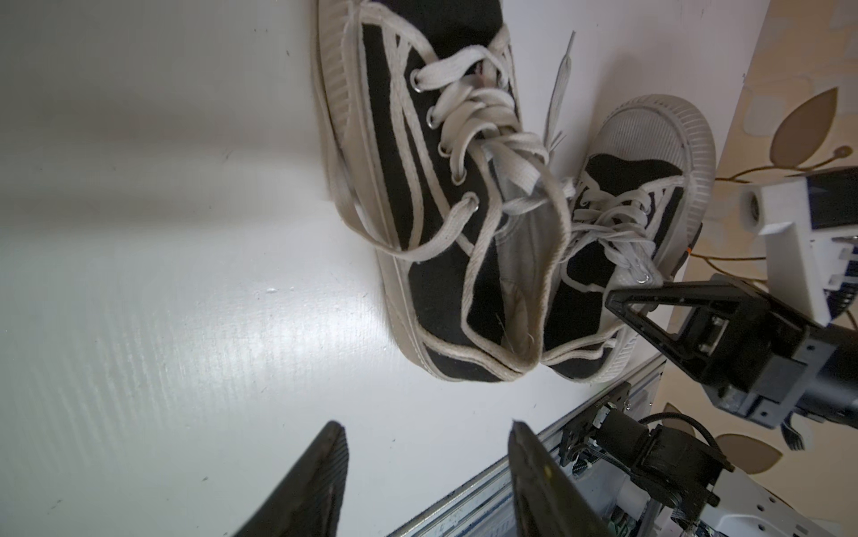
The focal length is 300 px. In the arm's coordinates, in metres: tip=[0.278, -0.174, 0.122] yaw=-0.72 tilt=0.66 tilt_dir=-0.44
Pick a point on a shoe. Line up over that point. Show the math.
Shoe: at (649, 135)
Going straight down, the gripper lands at: (320, 314)
Offset right in the image ≈ 0.253 m
Offset up in the image ≈ 0.100 m
Image right, in the arm's axes = (cos(yaw), sin(yaw)) = (cos(-0.72), sin(-0.72)) = (0.752, -0.659)
Image up, in the arm's axes = (-sin(yaw), cos(yaw)) = (0.659, 0.752)
Move = offset right * image right + offset up * image up = 0.253 * (0.752, -0.659) + 0.100 * (0.659, 0.752) = (0.256, -0.092) m
New position = tip + move = (0.278, -0.174) + (0.256, -0.092) = (0.534, -0.266) m
Length of the move = sqrt(0.256^2 + (-0.092)^2) = 0.272 m
Lined up to begin with (within 0.02 m)? 0.272 >= 0.02, so no
